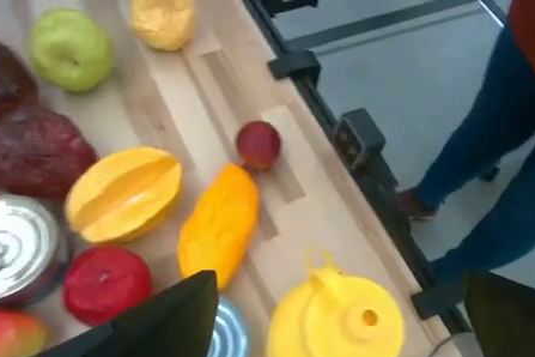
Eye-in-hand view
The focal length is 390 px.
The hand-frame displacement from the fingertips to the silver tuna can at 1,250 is 252 millimeters to the left, 70 millimeters down and 175 millimeters forward.
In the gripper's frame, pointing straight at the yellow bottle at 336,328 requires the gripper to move down.
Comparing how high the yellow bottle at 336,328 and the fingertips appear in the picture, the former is lower.
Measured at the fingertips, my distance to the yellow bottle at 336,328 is 66 millimeters.
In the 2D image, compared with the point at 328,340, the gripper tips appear higher.
